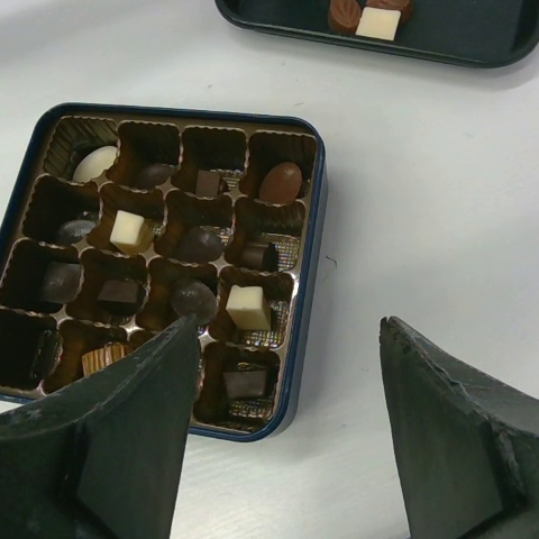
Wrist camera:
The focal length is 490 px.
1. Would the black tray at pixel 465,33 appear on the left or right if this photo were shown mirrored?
left
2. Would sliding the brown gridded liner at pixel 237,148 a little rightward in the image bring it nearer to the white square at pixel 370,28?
yes
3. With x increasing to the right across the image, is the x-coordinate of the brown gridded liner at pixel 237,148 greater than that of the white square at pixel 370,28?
no
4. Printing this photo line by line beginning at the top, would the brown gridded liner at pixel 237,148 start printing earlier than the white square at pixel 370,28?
no
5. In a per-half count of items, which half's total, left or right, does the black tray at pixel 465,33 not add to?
left
